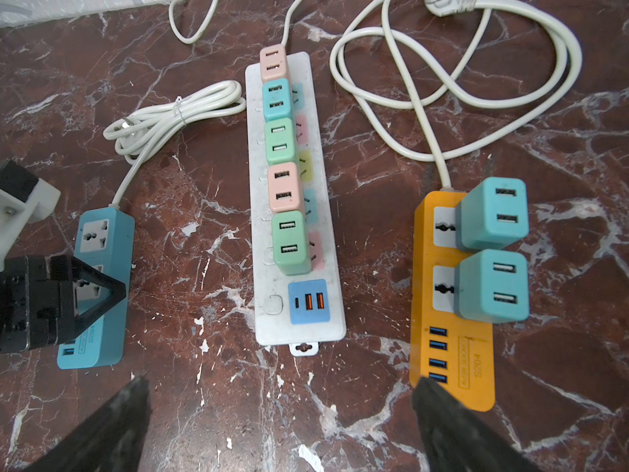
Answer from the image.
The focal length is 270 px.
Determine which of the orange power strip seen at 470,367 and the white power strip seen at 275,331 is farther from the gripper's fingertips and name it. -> the orange power strip
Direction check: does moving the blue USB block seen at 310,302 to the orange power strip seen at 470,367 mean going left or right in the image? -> right
